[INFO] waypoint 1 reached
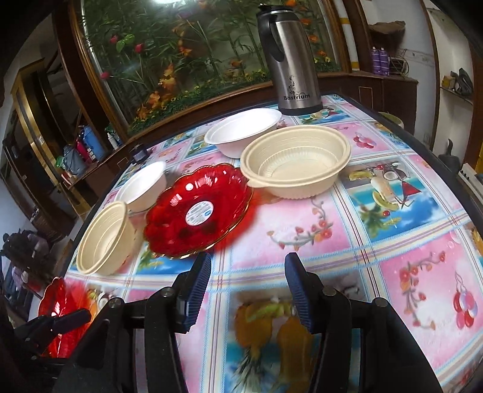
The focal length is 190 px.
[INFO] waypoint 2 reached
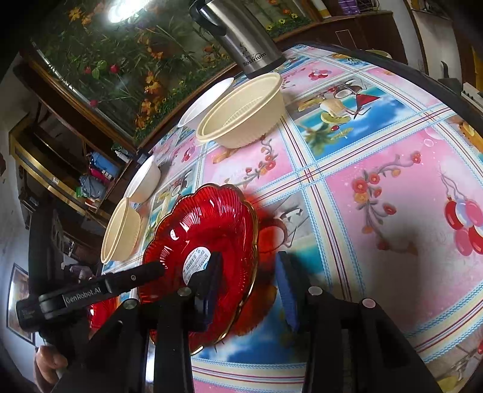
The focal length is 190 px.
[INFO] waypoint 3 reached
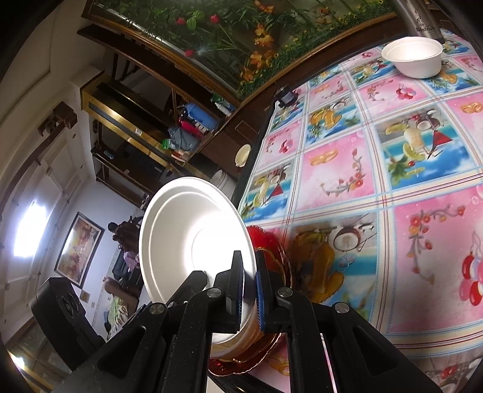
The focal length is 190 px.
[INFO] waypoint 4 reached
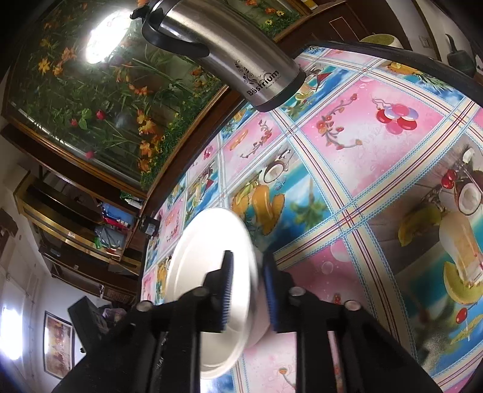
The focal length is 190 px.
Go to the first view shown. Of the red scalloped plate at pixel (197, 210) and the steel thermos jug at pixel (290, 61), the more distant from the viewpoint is the steel thermos jug.
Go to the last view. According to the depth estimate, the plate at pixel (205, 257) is 7.6 inches from the camera.
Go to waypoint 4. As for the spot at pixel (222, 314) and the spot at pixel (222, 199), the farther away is the spot at pixel (222, 199).
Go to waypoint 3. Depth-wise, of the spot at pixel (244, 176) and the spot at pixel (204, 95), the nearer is the spot at pixel (244, 176).
